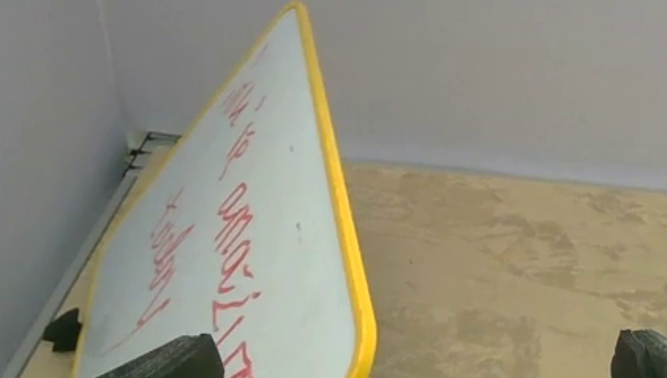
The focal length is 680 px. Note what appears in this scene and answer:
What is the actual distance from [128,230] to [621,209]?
493mm

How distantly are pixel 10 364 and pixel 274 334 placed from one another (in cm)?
34.8

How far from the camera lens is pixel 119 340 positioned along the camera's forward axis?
0.452 m

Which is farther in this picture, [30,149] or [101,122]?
[101,122]

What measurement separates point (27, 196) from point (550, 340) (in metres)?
0.445

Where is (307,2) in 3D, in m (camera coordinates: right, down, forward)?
(-0.022, -0.185, 0.702)

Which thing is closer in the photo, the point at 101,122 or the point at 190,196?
the point at 190,196

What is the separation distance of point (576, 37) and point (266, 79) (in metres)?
0.376

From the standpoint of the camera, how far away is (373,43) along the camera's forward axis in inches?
28.21

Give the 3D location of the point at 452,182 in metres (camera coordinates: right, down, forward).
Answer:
(0.132, -0.007, 0.738)

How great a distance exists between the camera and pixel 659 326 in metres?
0.565

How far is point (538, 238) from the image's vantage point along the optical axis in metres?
0.665

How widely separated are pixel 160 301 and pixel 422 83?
41.0 cm

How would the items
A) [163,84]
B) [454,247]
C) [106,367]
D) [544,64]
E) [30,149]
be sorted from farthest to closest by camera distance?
[163,84] > [544,64] > [454,247] > [30,149] > [106,367]

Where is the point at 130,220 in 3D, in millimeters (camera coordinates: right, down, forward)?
(-156, 26, 569)

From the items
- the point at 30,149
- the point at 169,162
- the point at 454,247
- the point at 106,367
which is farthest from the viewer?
the point at 454,247

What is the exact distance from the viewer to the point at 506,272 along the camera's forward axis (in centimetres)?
62.2

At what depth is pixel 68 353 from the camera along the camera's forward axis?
0.544 meters

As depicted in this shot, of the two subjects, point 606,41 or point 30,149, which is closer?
point 30,149

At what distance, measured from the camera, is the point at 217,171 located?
1.478ft

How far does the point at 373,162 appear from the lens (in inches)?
31.59

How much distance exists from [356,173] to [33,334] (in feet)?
1.111

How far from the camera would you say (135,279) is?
48.5 cm
